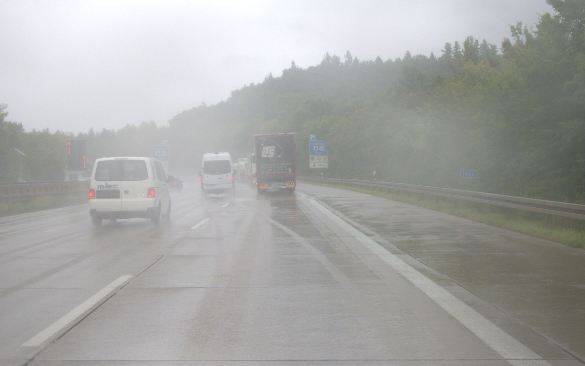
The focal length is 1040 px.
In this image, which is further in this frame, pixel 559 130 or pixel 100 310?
pixel 559 130

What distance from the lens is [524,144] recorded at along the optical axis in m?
45.8

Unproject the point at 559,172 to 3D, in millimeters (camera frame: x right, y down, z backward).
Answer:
(9948, -265, -38583)

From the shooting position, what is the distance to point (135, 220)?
2734 centimetres

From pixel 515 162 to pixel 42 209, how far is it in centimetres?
2077

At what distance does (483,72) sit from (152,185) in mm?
39930

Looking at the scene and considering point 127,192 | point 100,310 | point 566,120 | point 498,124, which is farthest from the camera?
point 498,124

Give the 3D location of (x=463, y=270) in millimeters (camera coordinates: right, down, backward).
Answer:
(5938, 3103, -35815)

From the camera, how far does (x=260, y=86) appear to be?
219 ft

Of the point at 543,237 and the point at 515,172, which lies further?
the point at 515,172

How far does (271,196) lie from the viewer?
6725cm

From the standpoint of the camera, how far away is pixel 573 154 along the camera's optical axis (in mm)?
37950

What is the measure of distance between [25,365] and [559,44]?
115 feet

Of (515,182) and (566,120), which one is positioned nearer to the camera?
(566,120)

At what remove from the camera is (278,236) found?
6695 cm

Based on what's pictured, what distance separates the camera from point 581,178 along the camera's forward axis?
36.2 metres

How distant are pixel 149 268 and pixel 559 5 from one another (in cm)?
1981

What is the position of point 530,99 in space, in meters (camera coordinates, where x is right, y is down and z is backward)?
(9.54, -3.13, -41.46)

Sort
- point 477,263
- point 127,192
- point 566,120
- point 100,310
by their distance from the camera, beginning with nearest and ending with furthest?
point 100,310, point 127,192, point 477,263, point 566,120

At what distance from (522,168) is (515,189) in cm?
91

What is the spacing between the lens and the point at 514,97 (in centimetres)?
4720

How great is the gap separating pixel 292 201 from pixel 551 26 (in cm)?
2908

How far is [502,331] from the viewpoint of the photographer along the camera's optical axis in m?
10.1
